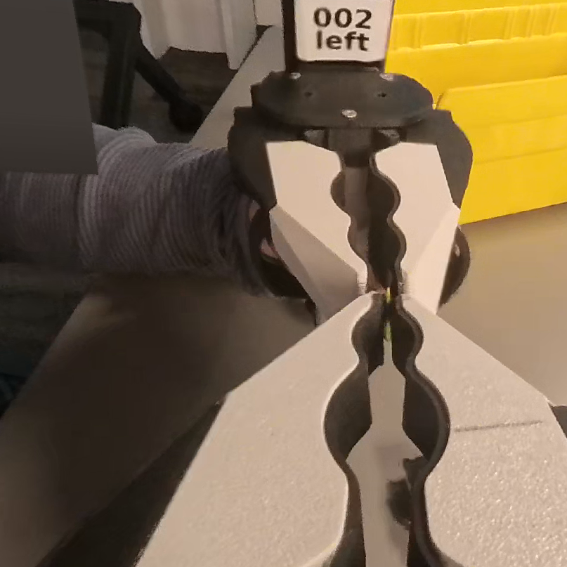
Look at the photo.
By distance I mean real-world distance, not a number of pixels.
Operator: What is the distance between the point at column 277, row 342 and the point at column 337, row 329, measured point to point?
Robot: 20.1 centimetres
Operator: The point at column 402, row 201 is how far from the point at column 553, row 415?
Robot: 11.3 centimetres
Operator: How far away from the viewer does the point at column 277, row 342 sit?
Robot: 31.6 centimetres
Operator: Please tell me whether the point at column 553, row 415 or the point at column 320, row 137 is farther from the camera.
Robot: The point at column 320, row 137
Operator: I want to know how far the point at column 119, row 317 is from the camera.
Robot: 33.9 centimetres
Operator: Give the depth of the point at column 402, row 201 relative to the camera.
Robot: 18.7 centimetres
